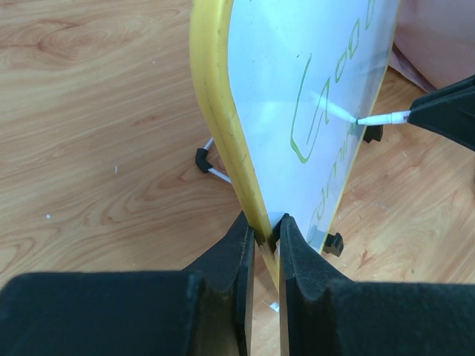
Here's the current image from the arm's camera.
The axial distance from the jaws to the board at (289,57) is 13 millimeters.
Taken left-right from the claw, the board at (289,57) is located 7 millimeters right.
